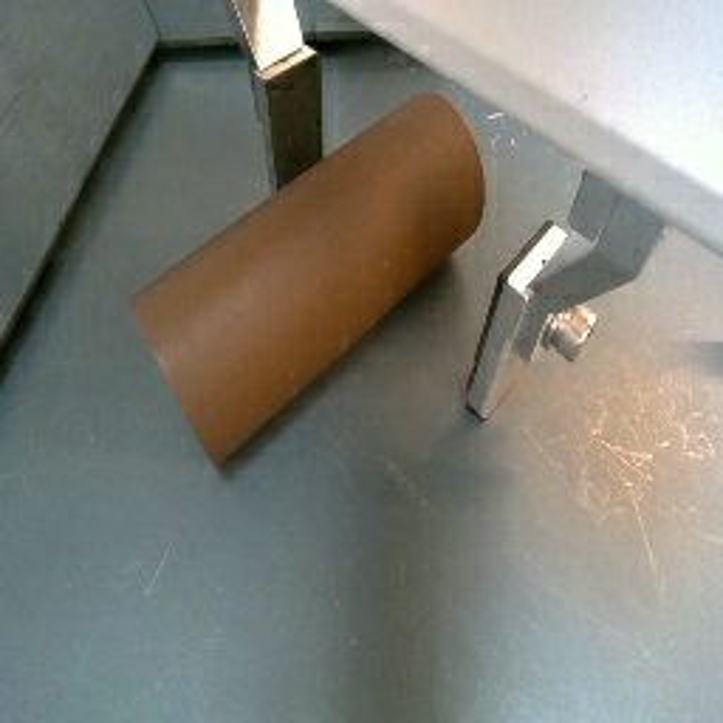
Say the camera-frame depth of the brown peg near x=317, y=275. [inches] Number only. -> 4.5
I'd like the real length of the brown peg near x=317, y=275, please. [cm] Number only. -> 9.9
